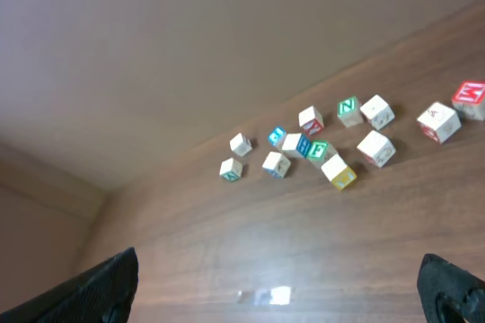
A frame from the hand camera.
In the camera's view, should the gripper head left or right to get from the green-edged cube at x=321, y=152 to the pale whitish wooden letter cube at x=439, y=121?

right

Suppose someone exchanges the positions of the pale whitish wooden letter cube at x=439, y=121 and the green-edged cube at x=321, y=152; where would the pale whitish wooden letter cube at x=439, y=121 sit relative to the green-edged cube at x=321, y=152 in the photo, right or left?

left

